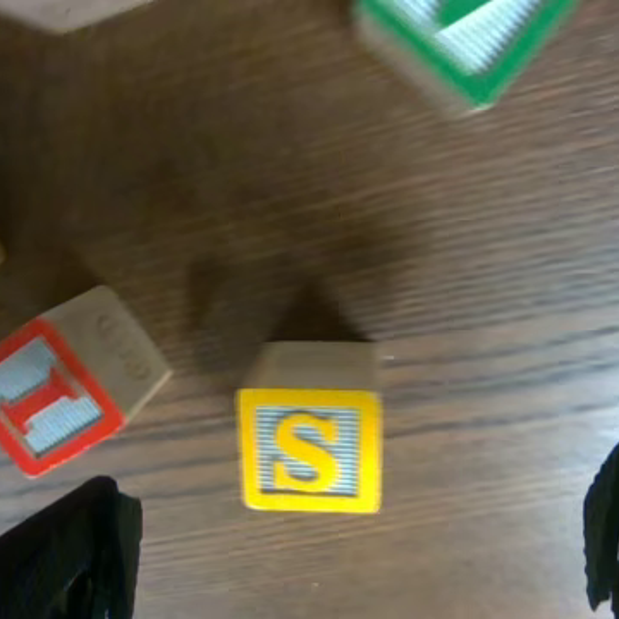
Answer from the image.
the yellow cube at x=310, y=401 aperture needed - 3.1 cm
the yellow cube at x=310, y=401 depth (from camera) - 11.9 cm
